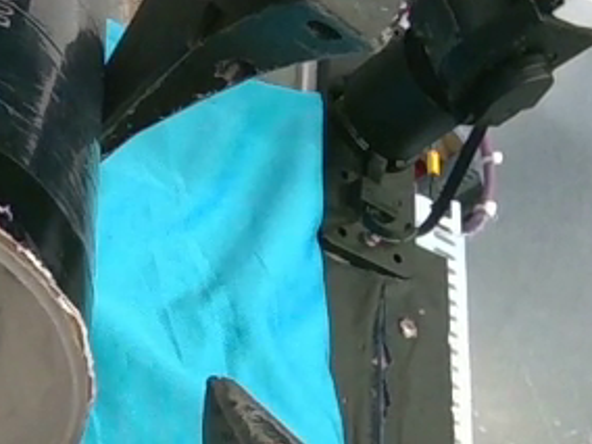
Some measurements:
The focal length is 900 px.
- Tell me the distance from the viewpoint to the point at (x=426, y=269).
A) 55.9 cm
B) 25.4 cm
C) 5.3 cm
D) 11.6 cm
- A)
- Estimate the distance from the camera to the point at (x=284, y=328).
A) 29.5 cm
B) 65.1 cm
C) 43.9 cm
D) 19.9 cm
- C)
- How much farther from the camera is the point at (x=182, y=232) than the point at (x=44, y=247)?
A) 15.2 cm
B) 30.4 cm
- B)
